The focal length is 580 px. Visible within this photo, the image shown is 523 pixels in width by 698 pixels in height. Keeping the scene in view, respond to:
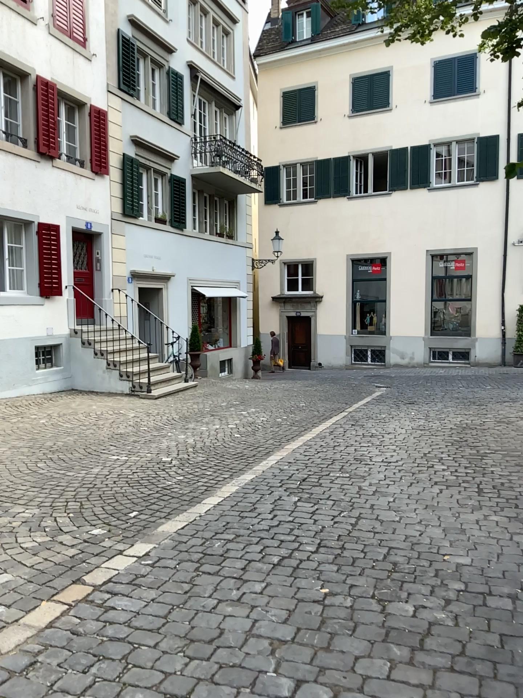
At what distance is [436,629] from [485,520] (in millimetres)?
1551

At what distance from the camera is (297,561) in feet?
10.7

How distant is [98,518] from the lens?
399cm

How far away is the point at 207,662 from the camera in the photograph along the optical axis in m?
2.29

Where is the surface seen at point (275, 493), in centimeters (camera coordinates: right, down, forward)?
(10, 116, 459)

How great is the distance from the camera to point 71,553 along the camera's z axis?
11.1ft

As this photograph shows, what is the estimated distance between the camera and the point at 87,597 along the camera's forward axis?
9.42ft

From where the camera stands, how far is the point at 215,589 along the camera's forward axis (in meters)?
2.94

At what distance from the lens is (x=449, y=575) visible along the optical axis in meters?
3.08

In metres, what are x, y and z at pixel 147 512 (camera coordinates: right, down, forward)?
(-0.82, 1.18, 4.14)

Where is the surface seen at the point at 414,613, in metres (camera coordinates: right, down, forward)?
(0.70, 1.23, 2.68)

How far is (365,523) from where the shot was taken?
389cm

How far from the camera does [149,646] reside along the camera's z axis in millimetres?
2412

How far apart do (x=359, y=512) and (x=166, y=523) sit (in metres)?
1.36
